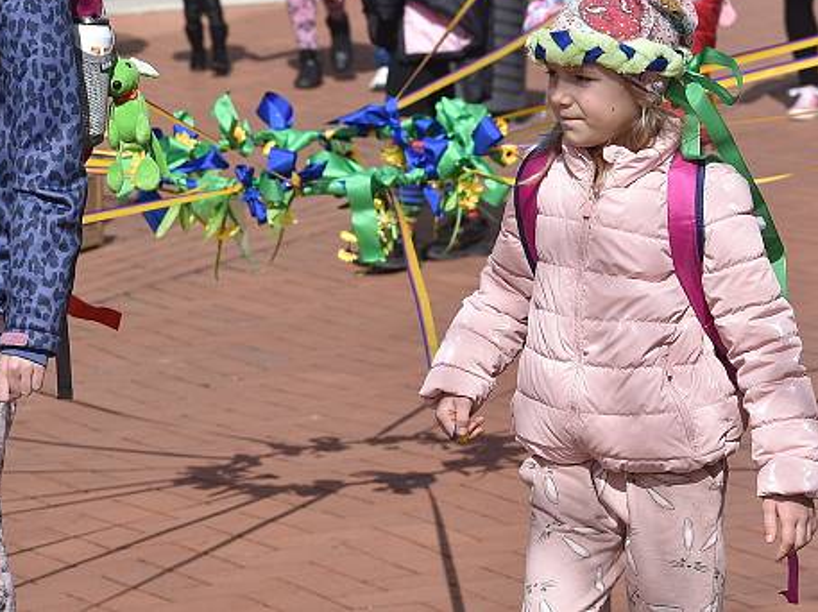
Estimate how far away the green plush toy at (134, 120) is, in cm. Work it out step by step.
Edges: (131, 57), (134, 196)
True size ≈ 30.8 cm
Apparent size = √((134 − 131)² + (196 − 57)²) = 139 px
Focal length ≈ 2560 px
Depth = focal length × true size / apparent size = 2560 × 30.8 / 139 = 567.3 cm
